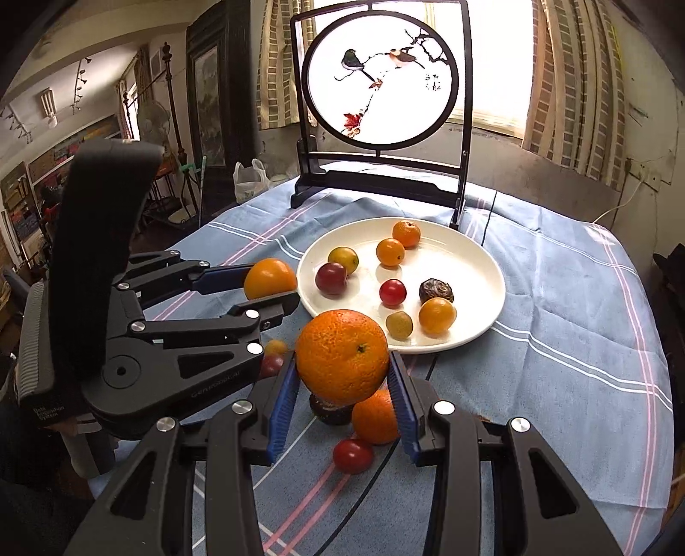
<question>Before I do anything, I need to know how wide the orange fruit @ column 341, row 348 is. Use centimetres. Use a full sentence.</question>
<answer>The span of the orange fruit @ column 341, row 348 from edge to edge is 4.0 cm.</answer>
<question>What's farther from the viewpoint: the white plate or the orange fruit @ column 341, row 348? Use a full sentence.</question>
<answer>As for the white plate and the orange fruit @ column 341, row 348, the farther away is the white plate.</answer>
